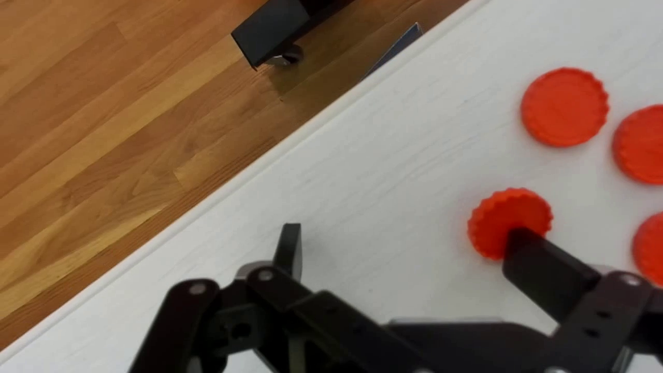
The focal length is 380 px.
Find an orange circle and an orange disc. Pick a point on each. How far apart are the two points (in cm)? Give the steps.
Orange circle: at (490, 220), depth ≈ 15.1 cm
Orange disc: at (565, 106), depth ≈ 15.0 cm
Gap in the image plane ≈ 5.4 cm
Depth gap = 15.1 - 15.0 = 0.1 cm
Distance = √(gap in the image plane² + depth gap²) = √(5.4² + 0.1²) = 5.4 cm
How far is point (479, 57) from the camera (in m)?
0.16
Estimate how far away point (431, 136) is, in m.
0.16
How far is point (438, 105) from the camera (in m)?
0.16
